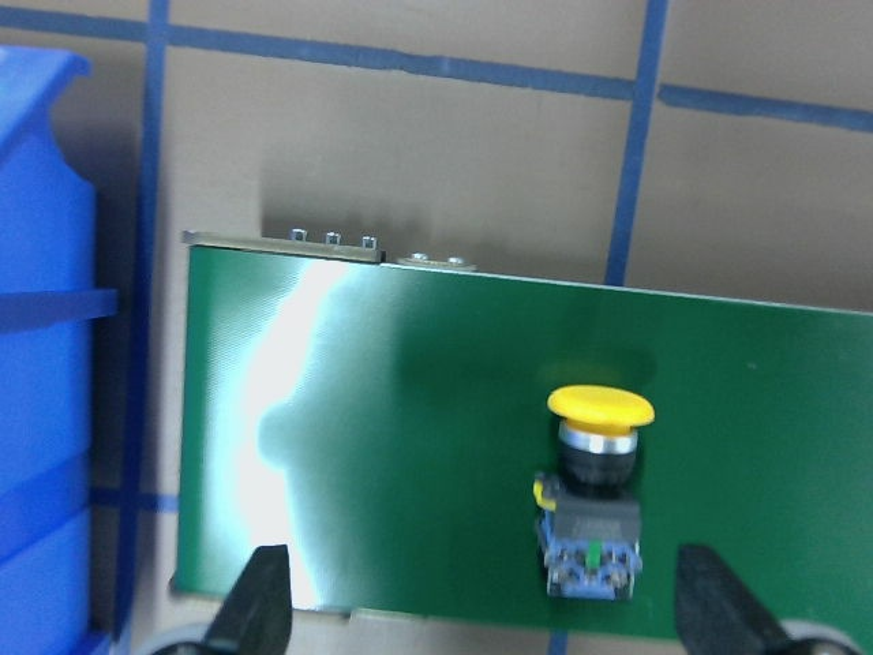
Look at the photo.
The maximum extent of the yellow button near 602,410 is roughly 4 centimetres.
